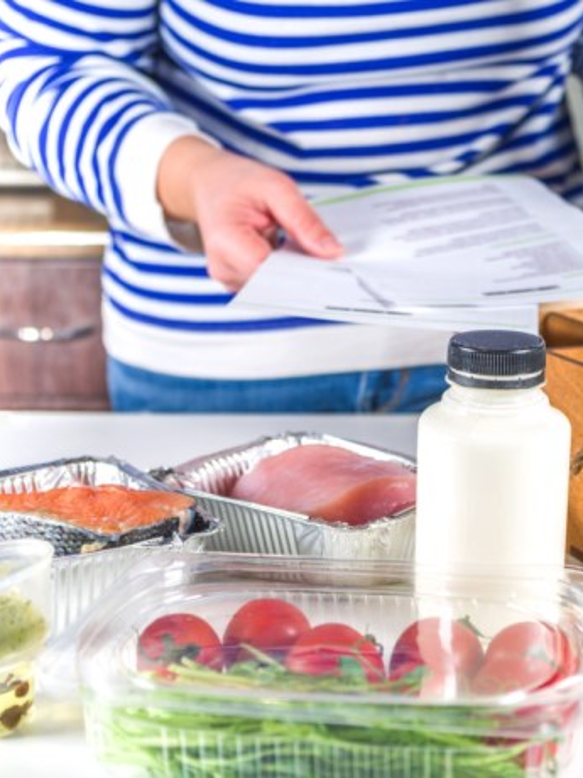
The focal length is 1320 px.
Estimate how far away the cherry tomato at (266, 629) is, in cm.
66.8
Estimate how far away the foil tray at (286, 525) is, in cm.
84.4
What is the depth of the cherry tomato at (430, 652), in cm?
63.9
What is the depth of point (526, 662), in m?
0.63
